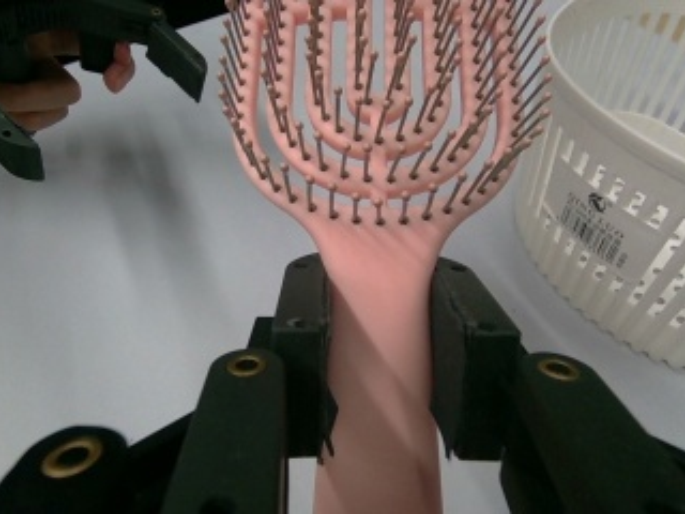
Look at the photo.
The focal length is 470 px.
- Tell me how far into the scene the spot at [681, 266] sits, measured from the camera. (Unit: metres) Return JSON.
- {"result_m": 0.160}
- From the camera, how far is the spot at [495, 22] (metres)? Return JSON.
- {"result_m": 0.083}
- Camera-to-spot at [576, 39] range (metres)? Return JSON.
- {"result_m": 0.219}
